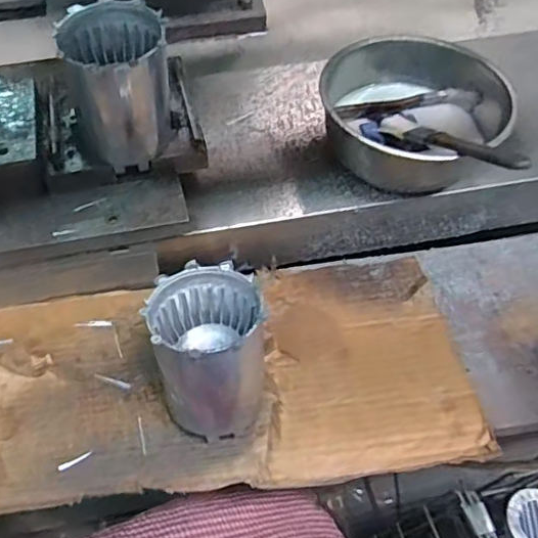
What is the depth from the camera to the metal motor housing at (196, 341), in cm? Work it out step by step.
Edge pixels: (205, 266), (206, 442)
True span across the line of sight ≈ 15.0 cm
Span in pixels = √((206 − 205)² + (442 − 266)²) = 176 px
Focal length ≈ 570 px
Depth = focal length × true span ÷ span in pixels = 570 × 15.0 ÷ 176 = 48.6 cm
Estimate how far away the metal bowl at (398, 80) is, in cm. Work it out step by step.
Edge pixels: (324, 116), (517, 116)
True span across the line of sight ≈ 20.4 cm
Span in pixels = 517 − 324 = 193 px
Depth = focal length × true span ÷ span in pixels = 570 × 20.4 ÷ 193 = 60.2 cm
